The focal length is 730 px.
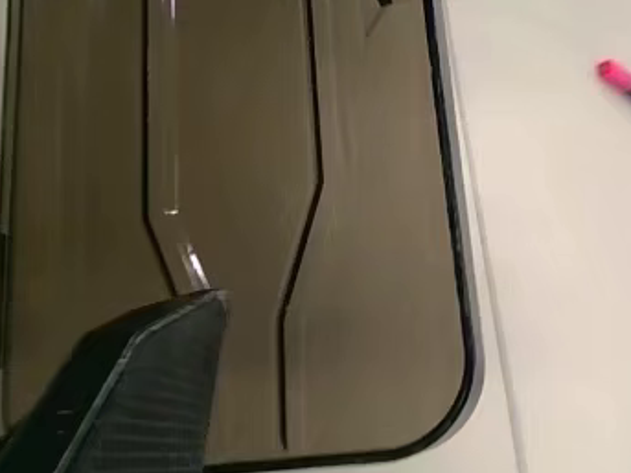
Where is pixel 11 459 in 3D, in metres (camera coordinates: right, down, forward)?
(-0.026, 0.019, 0.063)

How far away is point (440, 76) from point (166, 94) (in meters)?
0.049

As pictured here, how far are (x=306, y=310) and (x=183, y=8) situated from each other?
0.061 meters

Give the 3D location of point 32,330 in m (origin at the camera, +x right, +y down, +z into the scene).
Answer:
(-0.055, 0.019, 0.147)

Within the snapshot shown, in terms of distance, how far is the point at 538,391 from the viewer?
0.283m

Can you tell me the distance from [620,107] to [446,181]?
0.404m

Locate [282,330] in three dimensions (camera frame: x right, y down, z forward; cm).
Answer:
(-0.5, 1.6, 12.1)

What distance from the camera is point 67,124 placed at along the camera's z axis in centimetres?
14.7

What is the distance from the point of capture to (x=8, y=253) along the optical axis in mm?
152

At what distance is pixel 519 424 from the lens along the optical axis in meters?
0.267

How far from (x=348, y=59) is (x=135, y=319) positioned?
6.4 cm

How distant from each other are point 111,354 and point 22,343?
0.081 meters

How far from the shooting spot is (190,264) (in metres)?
0.127

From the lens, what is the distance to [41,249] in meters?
0.147

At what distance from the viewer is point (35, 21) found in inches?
6.13

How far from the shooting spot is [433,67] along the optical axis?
123 millimetres

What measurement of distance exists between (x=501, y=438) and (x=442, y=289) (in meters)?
0.161

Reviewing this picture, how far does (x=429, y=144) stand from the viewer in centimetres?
11.8
